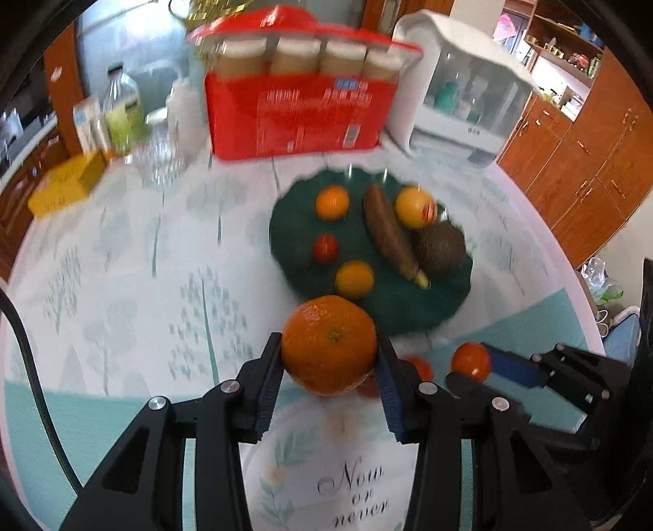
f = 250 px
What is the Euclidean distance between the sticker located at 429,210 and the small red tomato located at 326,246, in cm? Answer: 13.7 cm
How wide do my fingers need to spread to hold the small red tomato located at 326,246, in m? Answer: 0.025 m
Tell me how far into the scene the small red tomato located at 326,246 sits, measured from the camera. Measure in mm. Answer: 247 mm
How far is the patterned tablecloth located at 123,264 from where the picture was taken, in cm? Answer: 22.7 cm
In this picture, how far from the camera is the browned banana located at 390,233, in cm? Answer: 24.9 cm
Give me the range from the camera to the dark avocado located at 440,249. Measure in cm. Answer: 23.5 cm
